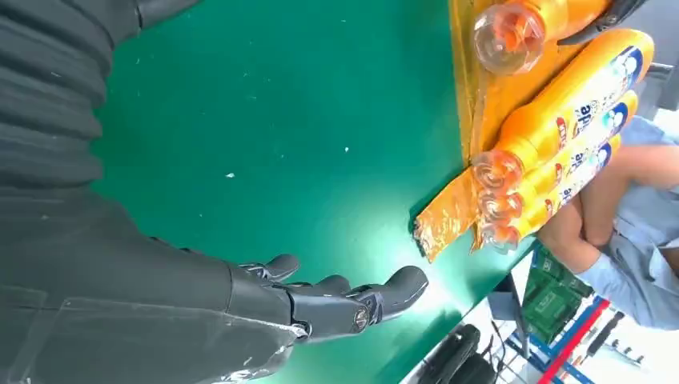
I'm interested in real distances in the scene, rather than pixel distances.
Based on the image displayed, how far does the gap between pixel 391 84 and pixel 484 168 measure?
193 millimetres

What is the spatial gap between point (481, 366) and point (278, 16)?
898mm

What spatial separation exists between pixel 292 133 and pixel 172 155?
0.091m

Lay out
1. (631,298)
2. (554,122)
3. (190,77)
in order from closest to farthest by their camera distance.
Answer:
(190,77)
(554,122)
(631,298)

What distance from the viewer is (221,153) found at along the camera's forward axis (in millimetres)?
250

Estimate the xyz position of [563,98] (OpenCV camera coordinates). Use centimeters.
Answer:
(27.4, -11.8, 42.1)

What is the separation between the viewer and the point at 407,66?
31.7 centimetres

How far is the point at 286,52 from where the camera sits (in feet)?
0.796

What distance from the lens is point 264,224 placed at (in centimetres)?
30.7

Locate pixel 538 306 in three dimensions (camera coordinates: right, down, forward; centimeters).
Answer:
(121.0, 68.4, 209.6)

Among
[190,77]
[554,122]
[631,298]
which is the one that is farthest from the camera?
[631,298]

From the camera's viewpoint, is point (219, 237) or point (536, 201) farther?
point (536, 201)

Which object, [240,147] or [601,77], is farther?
[601,77]

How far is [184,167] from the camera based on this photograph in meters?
0.239

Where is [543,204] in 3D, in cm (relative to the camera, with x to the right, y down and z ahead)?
(31.5, 1.5, 53.4)

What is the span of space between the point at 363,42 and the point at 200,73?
13.1cm

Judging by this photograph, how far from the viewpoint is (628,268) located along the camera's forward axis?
27.37 inches

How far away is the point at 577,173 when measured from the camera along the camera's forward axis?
21.28 inches

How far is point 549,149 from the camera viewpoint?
421 millimetres

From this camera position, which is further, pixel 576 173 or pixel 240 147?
pixel 576 173

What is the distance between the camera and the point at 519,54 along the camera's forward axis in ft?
1.038

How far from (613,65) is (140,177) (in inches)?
21.56

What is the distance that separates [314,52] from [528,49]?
7.88 inches
